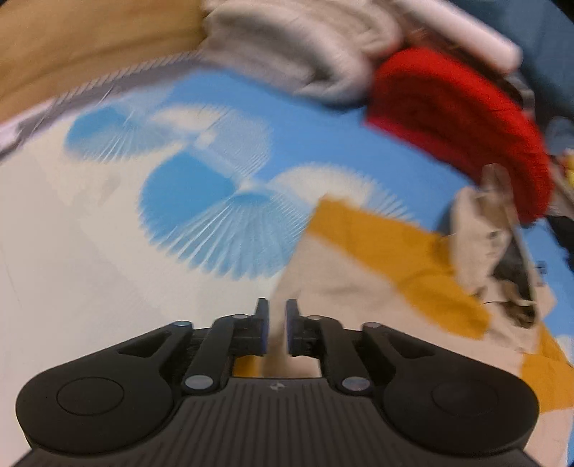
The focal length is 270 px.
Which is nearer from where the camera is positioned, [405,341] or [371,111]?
[405,341]

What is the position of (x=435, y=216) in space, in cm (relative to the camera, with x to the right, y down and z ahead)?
(27.8, -4.3, 42.3)

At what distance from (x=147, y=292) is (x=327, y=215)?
0.682 feet

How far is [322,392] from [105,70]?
2.880 feet

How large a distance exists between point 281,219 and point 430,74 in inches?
18.62

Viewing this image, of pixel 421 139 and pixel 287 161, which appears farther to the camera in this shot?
pixel 421 139

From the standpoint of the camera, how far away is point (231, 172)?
0.379 metres

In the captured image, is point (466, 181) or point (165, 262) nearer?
point (165, 262)

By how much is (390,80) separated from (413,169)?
219 millimetres

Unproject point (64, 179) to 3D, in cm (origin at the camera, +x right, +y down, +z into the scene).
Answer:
(-32.9, -9.3, 30.3)

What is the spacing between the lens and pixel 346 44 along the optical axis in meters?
0.516

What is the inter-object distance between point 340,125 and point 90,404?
629 mm

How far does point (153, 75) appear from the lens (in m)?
0.588

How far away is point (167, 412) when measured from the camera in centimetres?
4.7

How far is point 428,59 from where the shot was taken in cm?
45.1

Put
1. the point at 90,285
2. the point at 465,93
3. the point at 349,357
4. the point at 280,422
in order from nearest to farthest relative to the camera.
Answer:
the point at 280,422
the point at 349,357
the point at 90,285
the point at 465,93

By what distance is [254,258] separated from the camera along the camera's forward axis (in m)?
0.293

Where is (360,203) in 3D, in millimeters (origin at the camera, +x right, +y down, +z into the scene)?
(121, -56, 395)

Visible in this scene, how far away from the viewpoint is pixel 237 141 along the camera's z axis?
1.424 feet

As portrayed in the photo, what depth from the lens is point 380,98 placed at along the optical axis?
0.556 m

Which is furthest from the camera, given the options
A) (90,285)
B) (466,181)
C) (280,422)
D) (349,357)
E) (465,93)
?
(466,181)

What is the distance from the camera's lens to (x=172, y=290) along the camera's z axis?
247 mm

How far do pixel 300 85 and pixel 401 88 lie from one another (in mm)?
253
